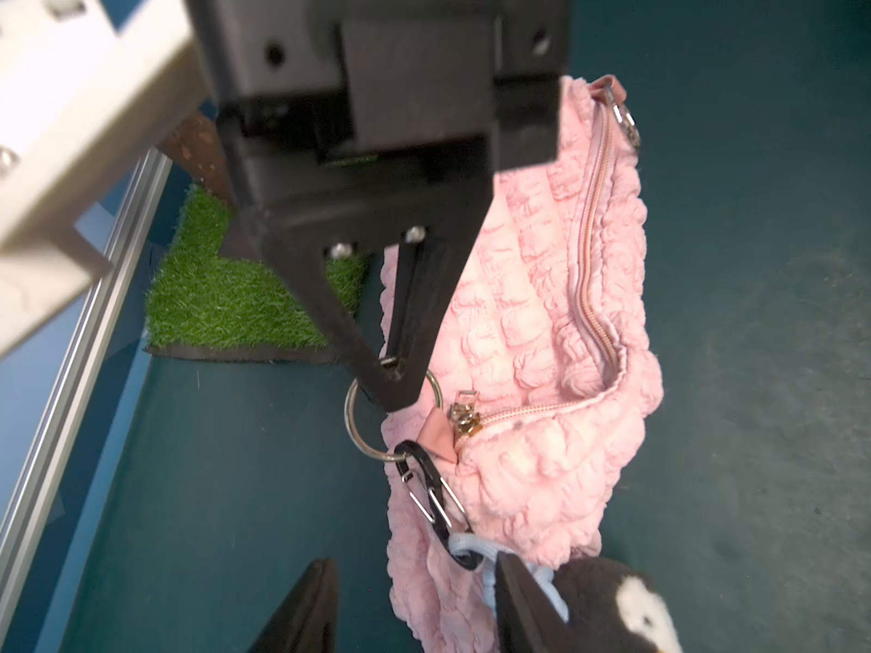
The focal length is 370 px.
Sliding the black-and-white penguin plush at (620, 620) over to the pale-pink bubble-textured bag at (544, 336) would move it in the image in this vertical direction: up.
To reach the horizontal middle of the picture, the black-and-white penguin plush at (620, 620) must slide left.
The sideways direction that takes the gripper away from the pale-pink bubble-textured bag at (544, 336) is left.
